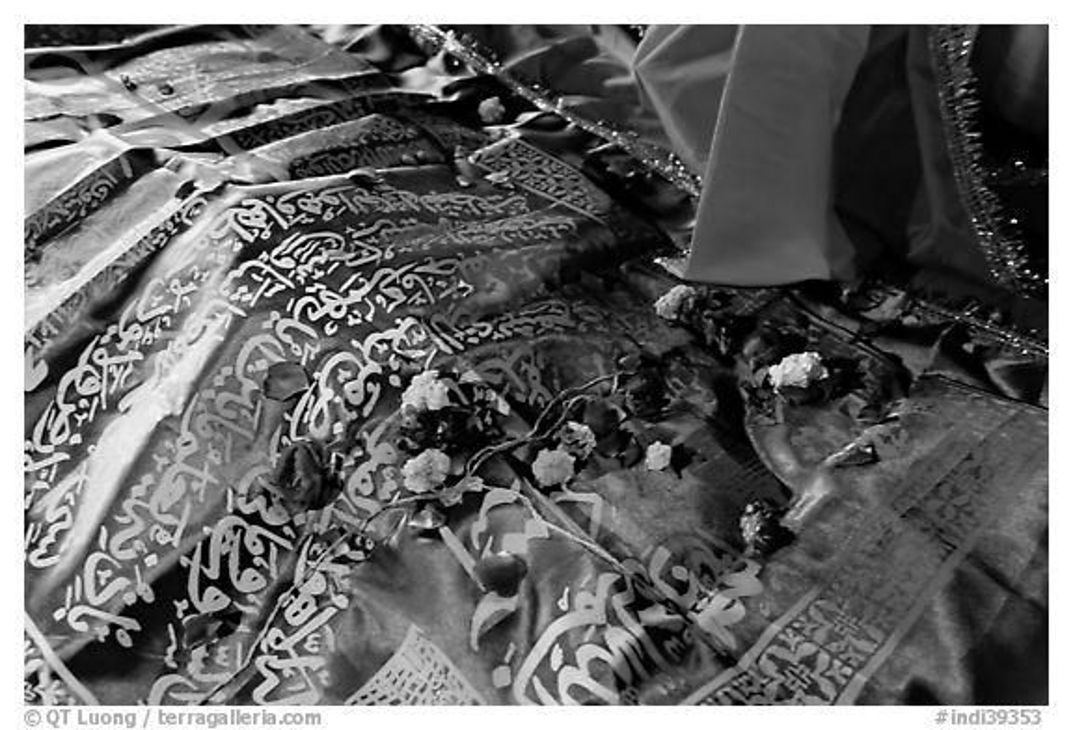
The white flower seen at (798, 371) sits 4.5 ft from the camera.
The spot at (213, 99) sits 5.4 ft from the camera.
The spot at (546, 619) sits 4.0 ft from the camera.
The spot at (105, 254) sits 4.7 ft from the camera.
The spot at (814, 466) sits 4.3 ft from the camera.
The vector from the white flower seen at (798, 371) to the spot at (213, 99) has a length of 2.3 ft.
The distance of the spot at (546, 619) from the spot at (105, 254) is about 1.8 ft.
